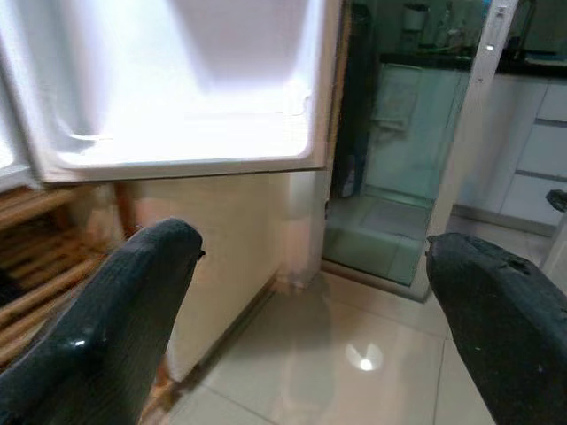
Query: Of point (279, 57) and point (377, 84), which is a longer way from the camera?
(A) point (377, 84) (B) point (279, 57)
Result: (A)
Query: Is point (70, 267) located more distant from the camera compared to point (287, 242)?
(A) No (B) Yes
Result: (A)
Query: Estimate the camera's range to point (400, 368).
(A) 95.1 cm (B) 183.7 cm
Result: (A)
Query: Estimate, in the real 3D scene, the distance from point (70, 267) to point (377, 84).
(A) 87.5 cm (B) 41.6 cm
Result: (A)
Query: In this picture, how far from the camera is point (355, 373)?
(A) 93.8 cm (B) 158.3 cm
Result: (A)
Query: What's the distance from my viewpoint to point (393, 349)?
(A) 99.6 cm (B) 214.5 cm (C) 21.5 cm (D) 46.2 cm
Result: (A)
